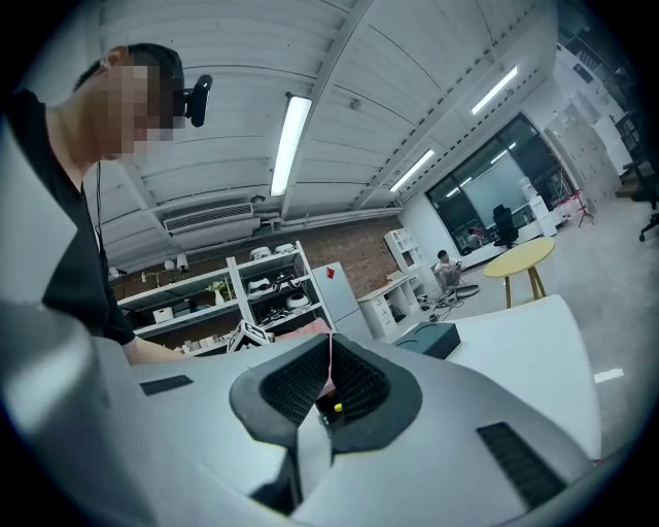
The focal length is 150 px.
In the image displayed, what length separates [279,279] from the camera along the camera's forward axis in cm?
213.0

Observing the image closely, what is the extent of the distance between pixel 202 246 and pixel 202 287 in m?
0.766

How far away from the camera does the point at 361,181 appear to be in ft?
10.482

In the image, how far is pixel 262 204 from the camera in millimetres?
2571

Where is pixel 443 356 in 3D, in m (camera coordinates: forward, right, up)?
(0.350, 0.324, -0.285)

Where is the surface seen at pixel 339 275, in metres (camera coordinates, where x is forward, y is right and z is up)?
(2.542, 0.129, -0.277)

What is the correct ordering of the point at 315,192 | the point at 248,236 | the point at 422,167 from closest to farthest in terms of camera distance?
the point at 248,236 < the point at 315,192 < the point at 422,167

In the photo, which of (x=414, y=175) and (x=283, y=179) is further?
(x=414, y=175)

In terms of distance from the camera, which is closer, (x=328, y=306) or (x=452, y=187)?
(x=328, y=306)

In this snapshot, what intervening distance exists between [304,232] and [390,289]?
2.182 metres

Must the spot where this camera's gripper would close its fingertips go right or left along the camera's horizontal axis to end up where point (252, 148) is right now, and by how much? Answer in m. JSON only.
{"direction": "left", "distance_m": 0.937}

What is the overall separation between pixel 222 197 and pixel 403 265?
13.731 ft

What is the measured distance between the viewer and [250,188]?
2.093 m

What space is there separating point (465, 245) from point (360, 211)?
10.771 feet

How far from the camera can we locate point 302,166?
2.166 meters

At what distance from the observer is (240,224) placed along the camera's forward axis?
226.1 centimetres

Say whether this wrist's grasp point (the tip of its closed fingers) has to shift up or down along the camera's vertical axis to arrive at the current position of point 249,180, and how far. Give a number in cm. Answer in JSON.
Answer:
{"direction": "up", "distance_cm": 118.1}

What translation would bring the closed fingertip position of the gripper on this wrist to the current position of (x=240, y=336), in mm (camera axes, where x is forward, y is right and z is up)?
(148, -166, -95)

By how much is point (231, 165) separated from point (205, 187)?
50.6 centimetres

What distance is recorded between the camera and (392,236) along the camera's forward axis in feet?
13.241

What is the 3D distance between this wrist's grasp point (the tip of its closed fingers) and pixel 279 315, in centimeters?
209.4

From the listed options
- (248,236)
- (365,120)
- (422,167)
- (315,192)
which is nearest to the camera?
(365,120)

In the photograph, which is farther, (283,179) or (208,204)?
(208,204)

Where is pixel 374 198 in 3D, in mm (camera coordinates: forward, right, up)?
(4109, 1197, 1689)

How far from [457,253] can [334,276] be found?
3858mm

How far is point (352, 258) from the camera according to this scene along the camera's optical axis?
361.1 cm

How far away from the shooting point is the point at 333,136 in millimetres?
1839
